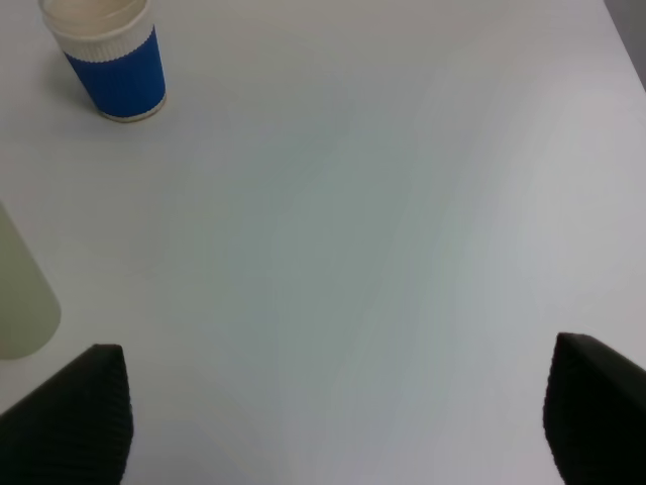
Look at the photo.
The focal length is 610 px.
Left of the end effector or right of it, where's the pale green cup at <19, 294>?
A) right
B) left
B
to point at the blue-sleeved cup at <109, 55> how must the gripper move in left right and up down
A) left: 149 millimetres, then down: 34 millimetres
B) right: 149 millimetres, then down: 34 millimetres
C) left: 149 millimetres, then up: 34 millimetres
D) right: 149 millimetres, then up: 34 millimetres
C
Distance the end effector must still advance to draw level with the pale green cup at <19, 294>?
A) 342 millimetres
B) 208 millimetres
B
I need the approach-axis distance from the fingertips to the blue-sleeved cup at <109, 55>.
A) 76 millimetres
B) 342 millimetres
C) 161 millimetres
B
